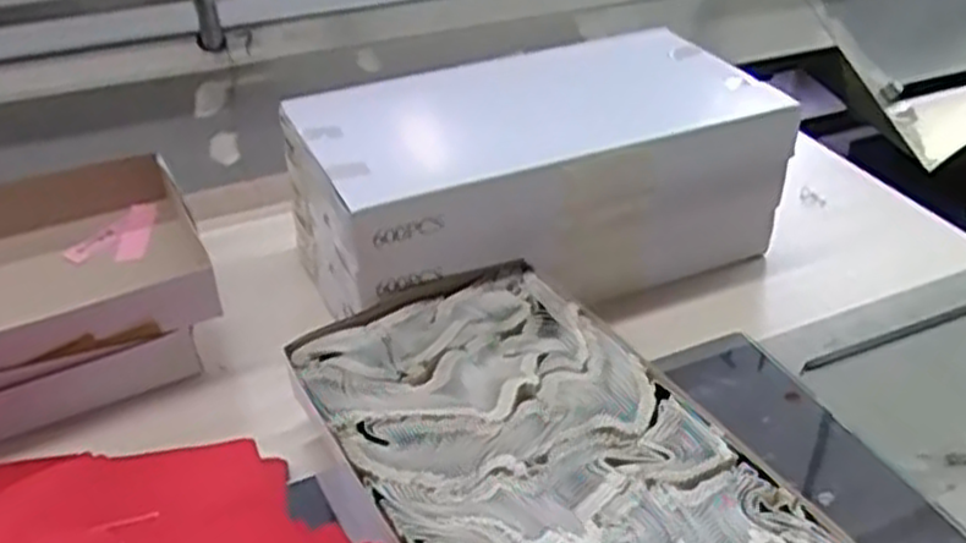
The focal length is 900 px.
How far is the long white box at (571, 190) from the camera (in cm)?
63.6
